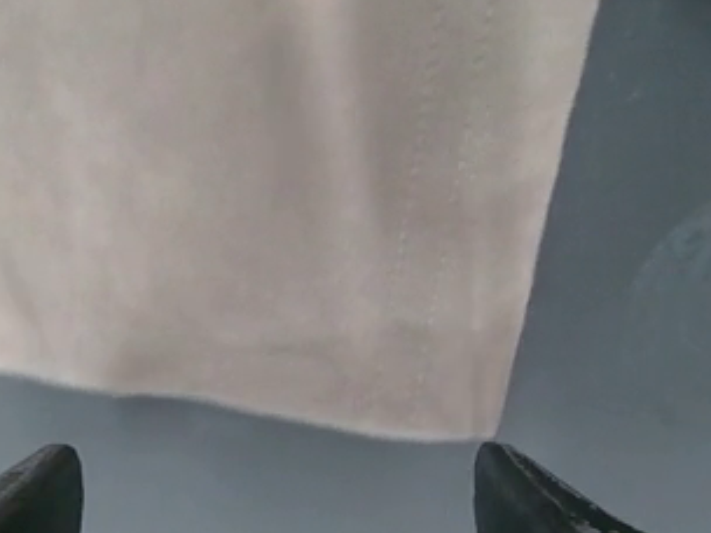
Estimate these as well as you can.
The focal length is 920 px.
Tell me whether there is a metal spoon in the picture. No, there is no metal spoon in the picture.
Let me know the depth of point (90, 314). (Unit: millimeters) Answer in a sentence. Point (90, 314) sits 148 millimetres from the camera.
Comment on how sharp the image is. The image is rather soft and slightly blurry, with little fine detail.
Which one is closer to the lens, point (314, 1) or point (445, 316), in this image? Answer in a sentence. Of point (314, 1) and point (445, 316), the camera is closer to point (314, 1).
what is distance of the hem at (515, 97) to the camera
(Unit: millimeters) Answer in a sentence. In this image, the depth of the hem at (515, 97) is roughly 135 millimetres.
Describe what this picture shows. A pale beige-pink piece of fabric with two faint lines of stitching lies on a dark grey surface, with two dark gripper tips visible at the bottom edge.
